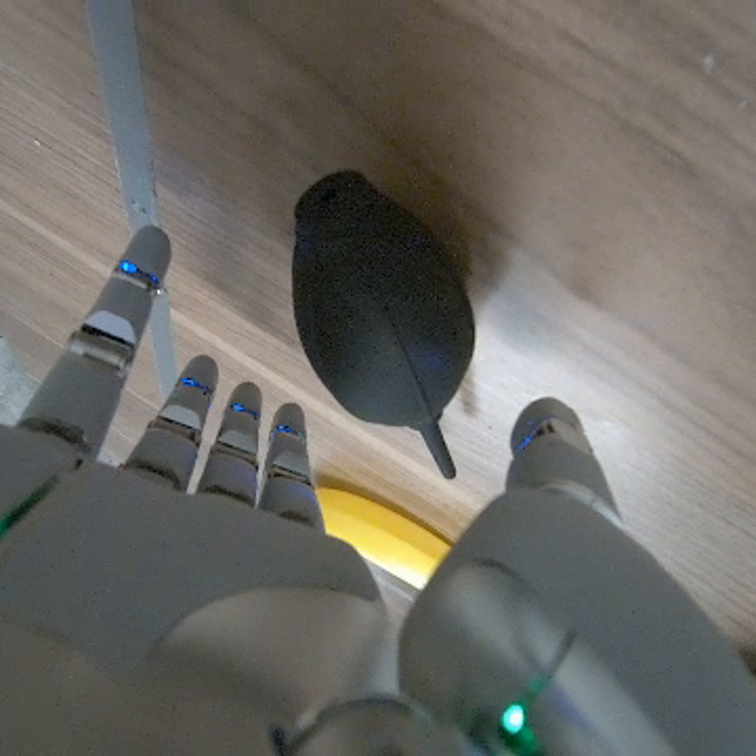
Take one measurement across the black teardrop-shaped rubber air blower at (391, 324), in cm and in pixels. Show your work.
Actual size ≈ 5.2 cm
Endpoints: (297, 324), (473, 324)
Apparent size = 473 - 297 = 176 px
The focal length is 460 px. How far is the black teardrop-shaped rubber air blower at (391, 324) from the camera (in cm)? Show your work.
Distance from the camera = focal length * actual size / apparent size = 460 * 5.2 / 176 = 13.6 cm
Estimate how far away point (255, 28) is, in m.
0.128
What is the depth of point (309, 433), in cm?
30.6
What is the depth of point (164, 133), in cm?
17.2
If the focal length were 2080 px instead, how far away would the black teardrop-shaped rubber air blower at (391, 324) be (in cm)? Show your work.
Distance from the camera = focal length * actual size / apparent size = 2080 * 5.2 / 176 = 61.5 cm
